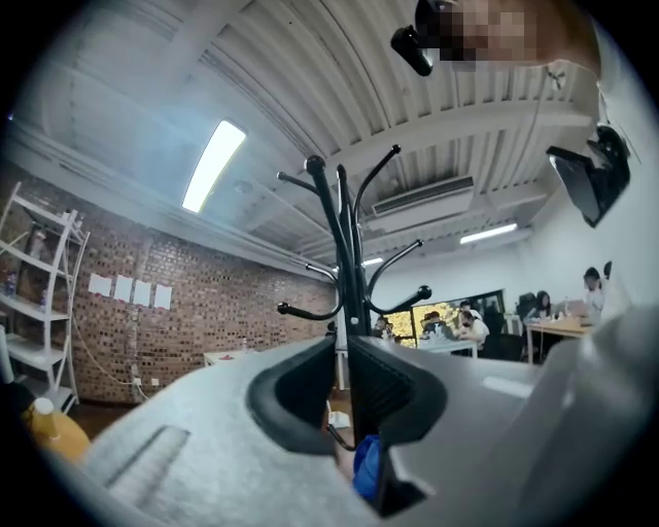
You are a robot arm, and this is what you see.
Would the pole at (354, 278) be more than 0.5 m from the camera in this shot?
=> No
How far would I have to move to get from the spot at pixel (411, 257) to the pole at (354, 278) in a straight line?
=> Best guess: 3.62 m.
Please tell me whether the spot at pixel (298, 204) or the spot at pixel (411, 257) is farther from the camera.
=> That would be the spot at pixel (411, 257).
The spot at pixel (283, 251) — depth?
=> Roughly 2.63 m from the viewpoint.
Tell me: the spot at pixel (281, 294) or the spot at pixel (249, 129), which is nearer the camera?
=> That's the spot at pixel (249, 129).
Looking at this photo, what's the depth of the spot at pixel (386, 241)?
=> About 3.39 m from the camera.
